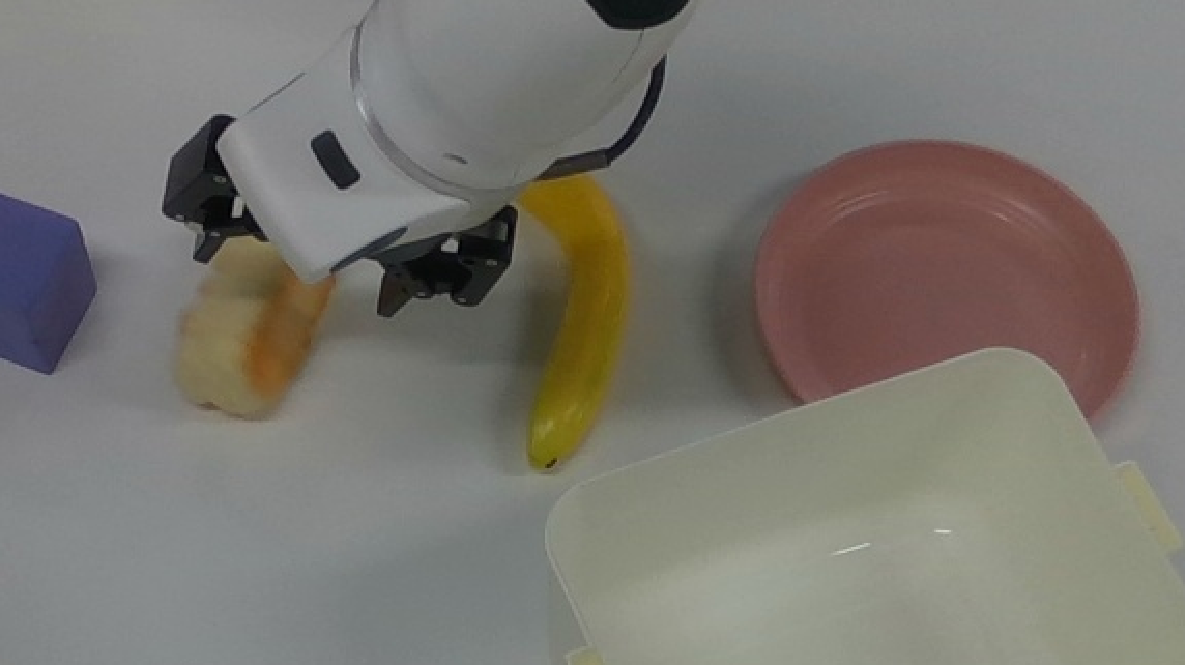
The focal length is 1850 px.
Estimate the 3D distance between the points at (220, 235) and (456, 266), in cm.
11.0
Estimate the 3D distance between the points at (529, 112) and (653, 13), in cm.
5.8
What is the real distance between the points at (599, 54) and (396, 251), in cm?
19.3
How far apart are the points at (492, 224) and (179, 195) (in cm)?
13.6
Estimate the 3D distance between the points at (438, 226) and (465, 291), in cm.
14.2
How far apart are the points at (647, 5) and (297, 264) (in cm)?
17.0
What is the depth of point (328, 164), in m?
0.67
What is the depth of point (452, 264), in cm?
85.4
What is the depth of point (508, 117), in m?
0.62
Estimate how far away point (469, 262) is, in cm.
81.6
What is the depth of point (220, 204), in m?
0.82
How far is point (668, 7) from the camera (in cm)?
57.8
